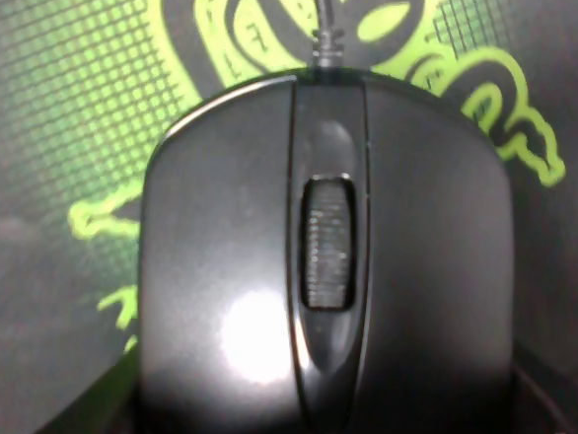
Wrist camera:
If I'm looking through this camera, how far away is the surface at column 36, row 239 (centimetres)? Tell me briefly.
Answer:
Around 17.0 centimeters.
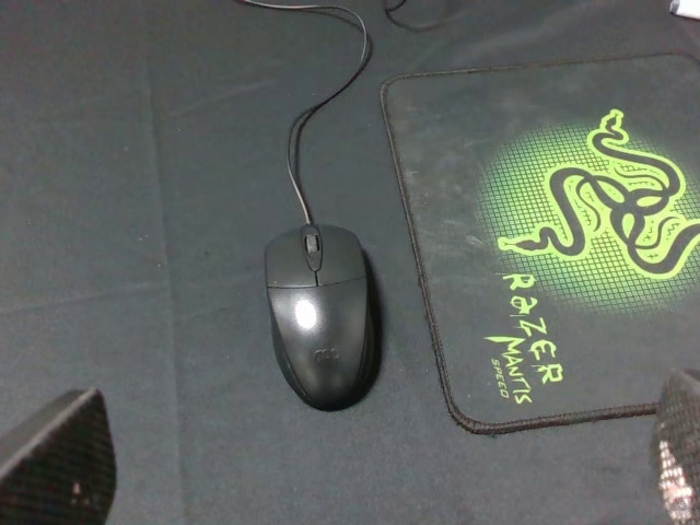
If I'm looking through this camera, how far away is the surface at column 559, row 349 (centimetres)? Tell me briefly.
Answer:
Around 37.7 centimeters.
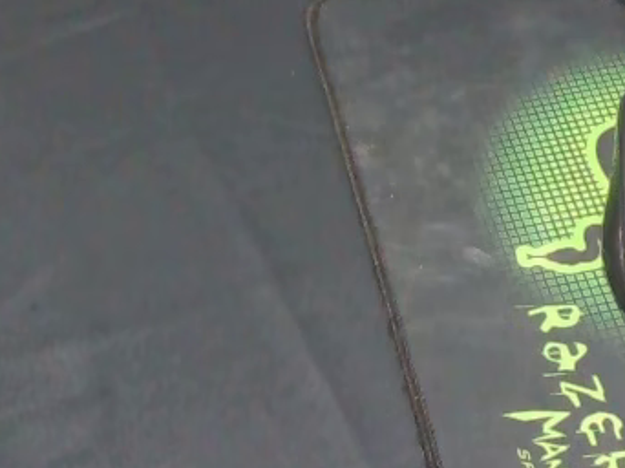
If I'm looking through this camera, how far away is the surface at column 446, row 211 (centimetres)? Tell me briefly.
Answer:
Around 43.0 centimeters.
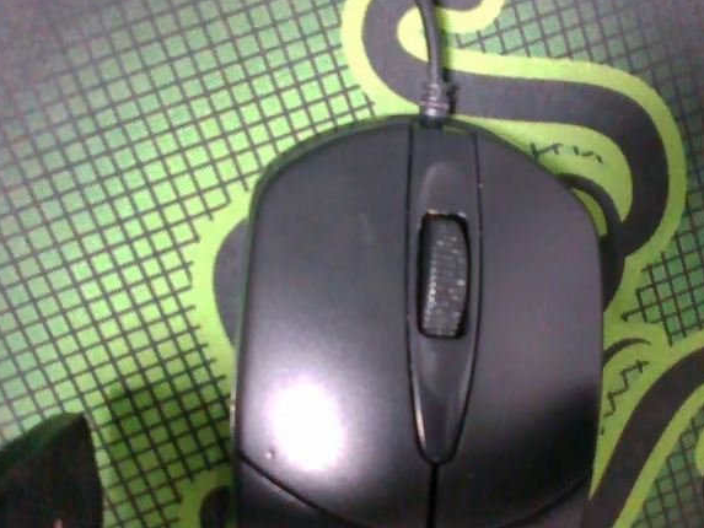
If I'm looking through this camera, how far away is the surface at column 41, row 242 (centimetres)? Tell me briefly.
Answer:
Around 12.2 centimeters.
